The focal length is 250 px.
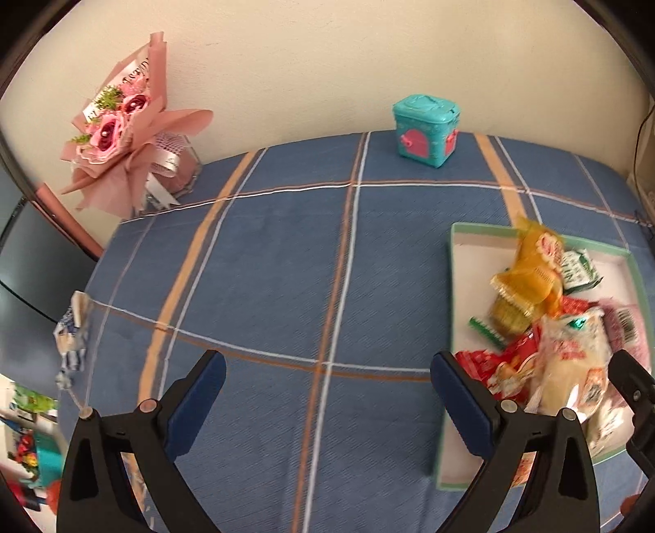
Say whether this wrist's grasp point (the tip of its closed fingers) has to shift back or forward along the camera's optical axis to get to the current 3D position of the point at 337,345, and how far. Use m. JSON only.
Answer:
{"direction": "forward", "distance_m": 0.089}

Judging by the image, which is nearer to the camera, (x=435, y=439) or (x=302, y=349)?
(x=435, y=439)

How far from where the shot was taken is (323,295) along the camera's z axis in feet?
0.814

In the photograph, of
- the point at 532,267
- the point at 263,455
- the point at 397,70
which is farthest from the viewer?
the point at 397,70

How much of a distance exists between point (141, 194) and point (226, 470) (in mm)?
406

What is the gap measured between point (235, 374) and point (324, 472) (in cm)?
12.6

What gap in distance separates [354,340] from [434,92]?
0.422 m

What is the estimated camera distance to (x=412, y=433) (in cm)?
16.6

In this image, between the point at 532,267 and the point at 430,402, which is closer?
the point at 532,267

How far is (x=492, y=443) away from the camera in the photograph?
52 mm

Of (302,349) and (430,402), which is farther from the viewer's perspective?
(302,349)

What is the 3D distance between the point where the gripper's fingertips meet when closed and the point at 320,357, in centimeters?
9.3

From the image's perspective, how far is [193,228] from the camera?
1.200 feet

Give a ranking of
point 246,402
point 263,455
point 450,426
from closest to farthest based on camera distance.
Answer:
point 450,426
point 263,455
point 246,402

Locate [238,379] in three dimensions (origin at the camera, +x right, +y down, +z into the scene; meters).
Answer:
(-0.087, 0.096, 0.224)

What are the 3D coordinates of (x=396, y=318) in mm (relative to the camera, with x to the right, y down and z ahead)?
(63, 33, 218)

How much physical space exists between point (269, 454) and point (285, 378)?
0.074 meters

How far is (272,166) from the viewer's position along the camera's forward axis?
1.291 feet

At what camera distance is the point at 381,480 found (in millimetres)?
151

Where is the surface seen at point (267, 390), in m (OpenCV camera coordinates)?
(-0.054, 0.100, 0.213)

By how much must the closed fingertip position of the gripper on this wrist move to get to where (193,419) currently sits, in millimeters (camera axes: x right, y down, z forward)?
(-46, 13, -61)

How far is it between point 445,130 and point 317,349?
30.0cm

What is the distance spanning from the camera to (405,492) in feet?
0.461

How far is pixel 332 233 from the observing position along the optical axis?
0.283 m

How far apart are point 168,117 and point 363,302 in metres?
0.401

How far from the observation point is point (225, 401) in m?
0.214

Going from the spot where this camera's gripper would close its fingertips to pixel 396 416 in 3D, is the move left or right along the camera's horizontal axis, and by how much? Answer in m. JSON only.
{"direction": "right", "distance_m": 0.057}
